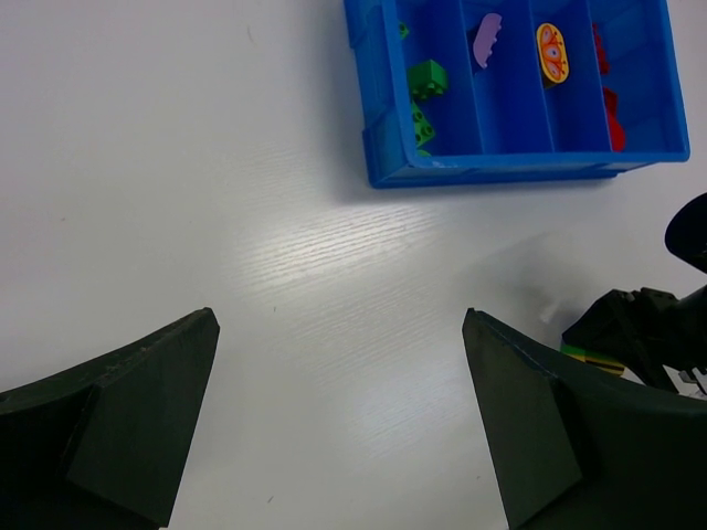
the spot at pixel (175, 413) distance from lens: 11.7 cm
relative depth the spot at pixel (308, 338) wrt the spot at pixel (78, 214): 5.7 cm
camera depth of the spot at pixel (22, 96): 30.2 cm
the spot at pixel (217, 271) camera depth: 34.2 cm
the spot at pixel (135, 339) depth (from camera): 31.6 cm
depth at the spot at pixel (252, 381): 34.5 cm
